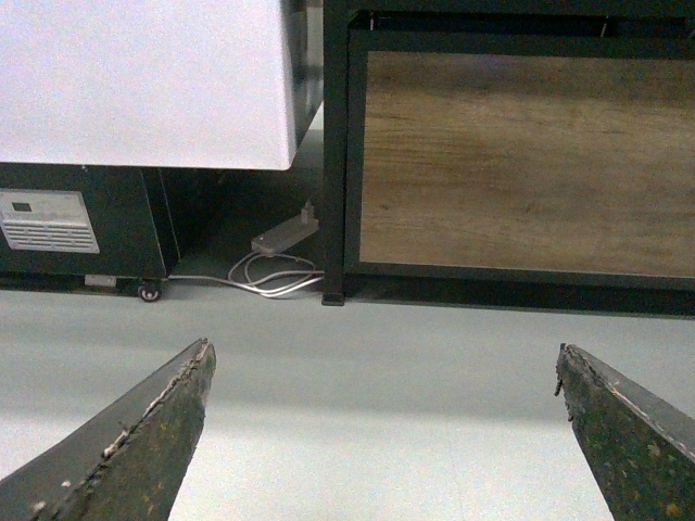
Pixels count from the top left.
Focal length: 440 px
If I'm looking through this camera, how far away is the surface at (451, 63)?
~69.4 cm
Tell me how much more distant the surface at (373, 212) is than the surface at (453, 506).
~21.8 cm
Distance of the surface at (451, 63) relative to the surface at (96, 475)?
~75.4 cm
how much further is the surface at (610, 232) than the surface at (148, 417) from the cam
~75.7 cm
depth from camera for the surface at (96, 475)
~6.1 cm
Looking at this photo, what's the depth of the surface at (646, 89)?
~69.5 cm
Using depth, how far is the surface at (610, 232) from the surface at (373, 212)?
~46.1 cm
